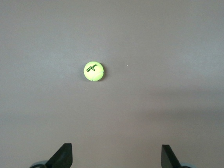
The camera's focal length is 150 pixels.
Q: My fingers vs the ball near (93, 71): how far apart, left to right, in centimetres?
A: Estimate: 10.0 centimetres left.
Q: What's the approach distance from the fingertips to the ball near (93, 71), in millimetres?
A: It's 356 millimetres.
